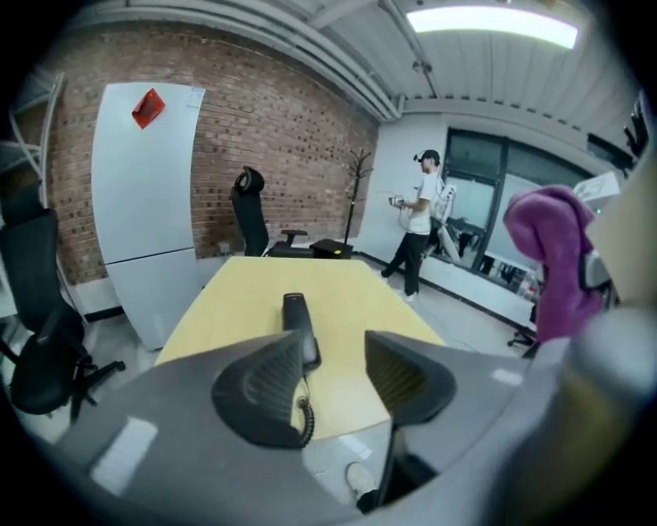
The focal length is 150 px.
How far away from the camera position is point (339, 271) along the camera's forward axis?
593 mm

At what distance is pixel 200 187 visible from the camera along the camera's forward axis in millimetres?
941

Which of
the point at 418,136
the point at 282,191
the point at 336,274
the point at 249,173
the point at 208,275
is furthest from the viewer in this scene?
the point at 418,136

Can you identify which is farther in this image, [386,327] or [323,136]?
[323,136]

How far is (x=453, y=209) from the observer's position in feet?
6.389

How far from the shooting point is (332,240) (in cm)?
186.9

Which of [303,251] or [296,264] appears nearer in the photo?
[296,264]

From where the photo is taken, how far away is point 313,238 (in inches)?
82.92

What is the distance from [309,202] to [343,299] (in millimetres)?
1623

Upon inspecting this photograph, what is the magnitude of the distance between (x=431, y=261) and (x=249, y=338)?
2642 millimetres

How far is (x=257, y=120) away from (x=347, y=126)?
1.255 meters

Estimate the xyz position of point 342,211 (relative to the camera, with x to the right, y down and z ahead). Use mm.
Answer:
(185, -718, 2317)

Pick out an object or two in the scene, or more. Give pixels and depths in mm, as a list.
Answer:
- telephone (296, 312): 274 mm

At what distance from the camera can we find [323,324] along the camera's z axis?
323 mm

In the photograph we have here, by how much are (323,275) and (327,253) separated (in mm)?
1040

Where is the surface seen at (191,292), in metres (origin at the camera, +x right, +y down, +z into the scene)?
(-0.811, 0.203, 0.714)

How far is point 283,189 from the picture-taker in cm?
149.7

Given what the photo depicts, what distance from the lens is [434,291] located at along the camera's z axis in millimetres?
2114
